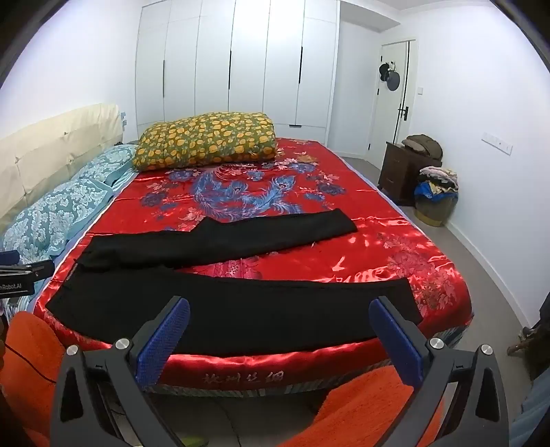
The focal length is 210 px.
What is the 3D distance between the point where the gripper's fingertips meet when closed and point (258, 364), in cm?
26.1

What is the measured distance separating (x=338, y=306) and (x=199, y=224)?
1.469 ft

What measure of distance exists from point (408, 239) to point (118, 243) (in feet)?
3.062

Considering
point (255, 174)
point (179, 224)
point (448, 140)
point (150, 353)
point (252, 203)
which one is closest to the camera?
point (150, 353)

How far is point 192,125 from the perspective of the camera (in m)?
1.120

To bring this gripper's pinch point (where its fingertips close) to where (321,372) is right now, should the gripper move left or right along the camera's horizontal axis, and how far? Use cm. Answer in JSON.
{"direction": "right", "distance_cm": 8.0}

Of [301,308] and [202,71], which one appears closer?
[301,308]

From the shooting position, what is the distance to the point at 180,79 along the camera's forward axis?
1.675 metres

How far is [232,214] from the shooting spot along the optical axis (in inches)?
27.51

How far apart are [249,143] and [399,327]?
3.798ft

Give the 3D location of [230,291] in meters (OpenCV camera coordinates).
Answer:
(-0.100, 0.113, 0.420)

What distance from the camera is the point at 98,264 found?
415 millimetres

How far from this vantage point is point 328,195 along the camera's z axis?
2.743ft

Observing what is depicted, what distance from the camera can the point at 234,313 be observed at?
0.377 metres

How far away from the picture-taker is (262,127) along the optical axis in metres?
1.133

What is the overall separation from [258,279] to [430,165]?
1.978 m

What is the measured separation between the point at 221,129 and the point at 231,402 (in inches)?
53.35

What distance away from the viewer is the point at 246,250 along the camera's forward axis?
53.1 centimetres

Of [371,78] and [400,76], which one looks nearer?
[400,76]

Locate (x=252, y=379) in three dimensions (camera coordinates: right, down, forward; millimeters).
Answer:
(-47, 253, 309)

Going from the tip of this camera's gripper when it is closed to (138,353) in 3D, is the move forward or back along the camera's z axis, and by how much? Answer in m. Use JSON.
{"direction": "back", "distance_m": 0.068}

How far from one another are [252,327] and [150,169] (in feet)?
3.763

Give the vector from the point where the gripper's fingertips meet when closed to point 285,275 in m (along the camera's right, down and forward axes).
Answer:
(0.014, 0.054, 0.353)

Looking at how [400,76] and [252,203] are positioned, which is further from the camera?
[400,76]

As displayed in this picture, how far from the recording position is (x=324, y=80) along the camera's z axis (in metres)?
1.926

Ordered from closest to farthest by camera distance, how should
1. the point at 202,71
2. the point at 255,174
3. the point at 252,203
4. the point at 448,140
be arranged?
the point at 252,203 < the point at 255,174 < the point at 448,140 < the point at 202,71

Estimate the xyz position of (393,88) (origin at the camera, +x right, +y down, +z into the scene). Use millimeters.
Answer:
(1542, -1984, 2002)
